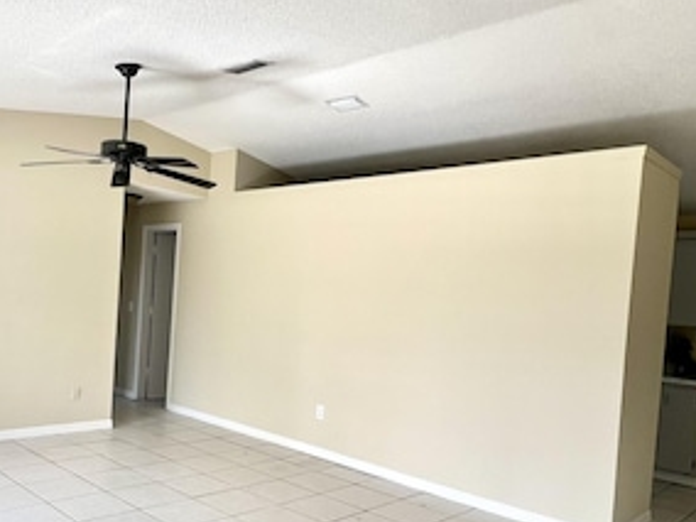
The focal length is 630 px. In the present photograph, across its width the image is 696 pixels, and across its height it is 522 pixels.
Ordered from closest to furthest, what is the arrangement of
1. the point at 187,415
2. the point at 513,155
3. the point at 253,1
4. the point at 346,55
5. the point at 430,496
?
1. the point at 253,1
2. the point at 346,55
3. the point at 430,496
4. the point at 513,155
5. the point at 187,415

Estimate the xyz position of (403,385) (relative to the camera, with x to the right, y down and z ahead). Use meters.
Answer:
(0.39, 1.01, 4.97)

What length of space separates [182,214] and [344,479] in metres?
3.51

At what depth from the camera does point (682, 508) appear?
500cm

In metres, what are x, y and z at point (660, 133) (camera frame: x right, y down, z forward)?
(2.04, -0.82, 4.62)

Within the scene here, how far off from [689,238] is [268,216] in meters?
3.81

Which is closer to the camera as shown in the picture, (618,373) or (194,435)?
(618,373)

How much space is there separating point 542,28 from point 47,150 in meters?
4.07

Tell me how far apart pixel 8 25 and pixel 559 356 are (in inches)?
151

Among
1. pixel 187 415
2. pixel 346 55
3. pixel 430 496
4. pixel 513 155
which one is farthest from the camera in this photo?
pixel 187 415

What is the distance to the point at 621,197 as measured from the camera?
413cm

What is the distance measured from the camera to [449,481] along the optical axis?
4.64m

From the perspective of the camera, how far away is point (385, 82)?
441 centimetres

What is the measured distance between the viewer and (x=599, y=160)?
4.25 m

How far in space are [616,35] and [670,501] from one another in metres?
3.66

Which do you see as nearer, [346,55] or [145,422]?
[346,55]

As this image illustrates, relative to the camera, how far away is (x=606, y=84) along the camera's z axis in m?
4.07

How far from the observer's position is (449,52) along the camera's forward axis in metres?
3.92

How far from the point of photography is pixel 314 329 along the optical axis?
560 centimetres

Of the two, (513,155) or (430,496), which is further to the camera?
(513,155)

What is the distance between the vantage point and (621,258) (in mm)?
4096

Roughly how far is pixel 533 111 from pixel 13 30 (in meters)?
3.30

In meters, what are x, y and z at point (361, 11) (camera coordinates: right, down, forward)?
(0.03, -1.23, 3.28)
